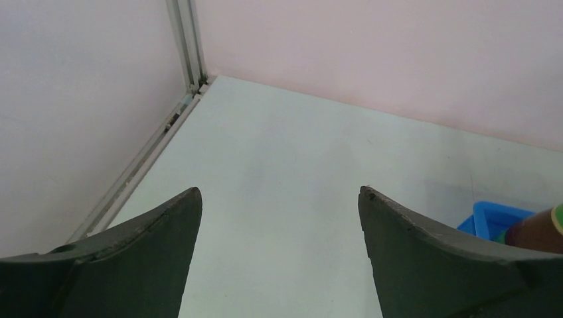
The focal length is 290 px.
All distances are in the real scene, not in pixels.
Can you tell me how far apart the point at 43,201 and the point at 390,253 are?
354mm

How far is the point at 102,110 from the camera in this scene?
0.35 m

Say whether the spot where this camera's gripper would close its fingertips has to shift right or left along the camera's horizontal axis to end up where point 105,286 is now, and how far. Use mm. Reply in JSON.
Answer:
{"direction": "left", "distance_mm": 41}

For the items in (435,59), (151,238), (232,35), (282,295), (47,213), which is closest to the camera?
(151,238)

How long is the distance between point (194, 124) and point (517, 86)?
1.535 feet

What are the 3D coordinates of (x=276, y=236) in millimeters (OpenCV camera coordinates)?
(-7, 88, 329)

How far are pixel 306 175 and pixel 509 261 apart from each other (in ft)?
1.10

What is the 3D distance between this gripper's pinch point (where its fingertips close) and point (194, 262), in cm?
20.3

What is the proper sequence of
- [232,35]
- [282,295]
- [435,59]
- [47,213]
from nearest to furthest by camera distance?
1. [282,295]
2. [47,213]
3. [435,59]
4. [232,35]

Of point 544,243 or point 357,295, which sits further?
point 357,295

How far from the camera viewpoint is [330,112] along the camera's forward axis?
471 mm

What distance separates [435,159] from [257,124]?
10.66 inches

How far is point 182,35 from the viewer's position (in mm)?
451

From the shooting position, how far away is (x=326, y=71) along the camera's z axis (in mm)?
459

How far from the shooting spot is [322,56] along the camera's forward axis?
1.449 feet

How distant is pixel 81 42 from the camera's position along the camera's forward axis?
295 millimetres

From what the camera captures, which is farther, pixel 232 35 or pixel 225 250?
pixel 232 35

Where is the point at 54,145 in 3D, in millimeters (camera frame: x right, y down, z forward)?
(-240, -15, 297)

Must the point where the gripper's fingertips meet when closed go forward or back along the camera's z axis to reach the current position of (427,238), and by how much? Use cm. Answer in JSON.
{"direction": "back", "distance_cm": 6.8}

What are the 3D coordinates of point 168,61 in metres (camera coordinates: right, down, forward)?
(-0.180, -0.154, 0.445)

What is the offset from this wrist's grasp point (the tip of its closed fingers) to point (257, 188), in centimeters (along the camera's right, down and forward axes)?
(-3.1, 1.9, 22.0)

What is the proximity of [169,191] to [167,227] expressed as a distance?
0.27 metres

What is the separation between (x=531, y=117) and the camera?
16.67 inches

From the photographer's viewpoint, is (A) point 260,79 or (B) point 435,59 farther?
(A) point 260,79

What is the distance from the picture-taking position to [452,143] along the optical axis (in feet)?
1.45

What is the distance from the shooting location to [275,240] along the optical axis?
12.81 inches

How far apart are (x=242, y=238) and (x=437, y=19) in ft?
1.20
